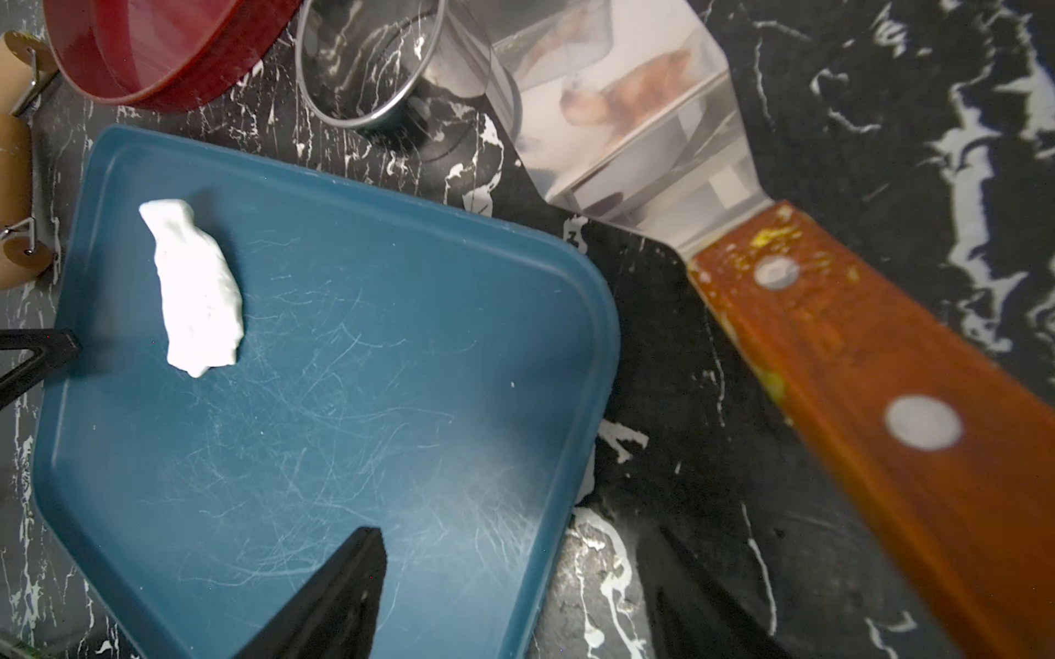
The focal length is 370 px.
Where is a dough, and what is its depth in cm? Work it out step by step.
Pixel: (199, 289)
Edge pixels: (180, 200), (211, 366)
Size in pixels = sqrt((211 - 180)**2 + (366 - 200)**2) = 169 px
True size ~ 9.3 cm
Depth = focal length * true size / size in pixels = 370 * 9.3 / 169 = 20.4 cm
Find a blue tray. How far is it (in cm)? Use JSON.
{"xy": [404, 408], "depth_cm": 15.7}
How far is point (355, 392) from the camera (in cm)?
16.7
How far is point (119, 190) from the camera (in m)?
0.265
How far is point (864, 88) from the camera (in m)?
0.105
